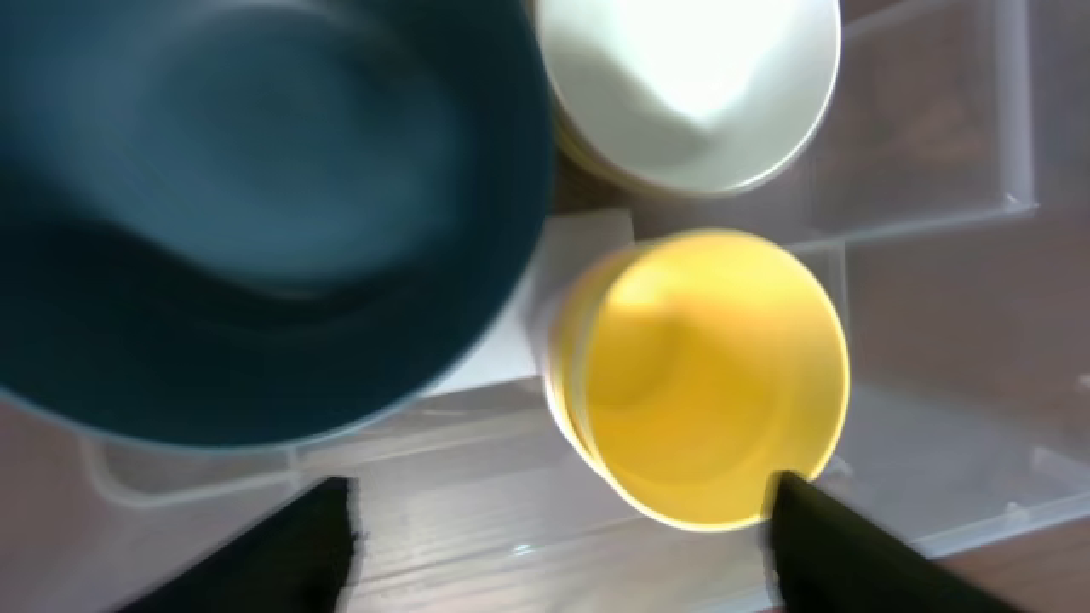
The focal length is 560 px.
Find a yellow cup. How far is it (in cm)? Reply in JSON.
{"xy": [699, 365], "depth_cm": 21.3}
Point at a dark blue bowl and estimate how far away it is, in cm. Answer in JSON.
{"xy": [278, 155], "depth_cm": 20.0}
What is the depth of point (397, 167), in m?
0.21
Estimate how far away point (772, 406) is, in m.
0.17
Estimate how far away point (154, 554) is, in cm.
22.8
